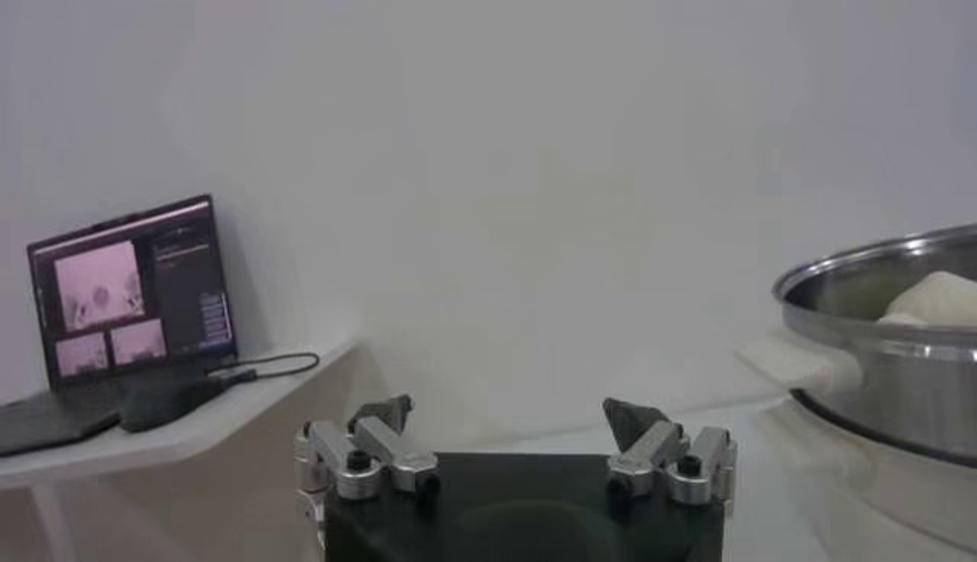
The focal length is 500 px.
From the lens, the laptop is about 31.4 inches away.
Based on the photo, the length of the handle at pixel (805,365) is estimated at 2.9 inches.
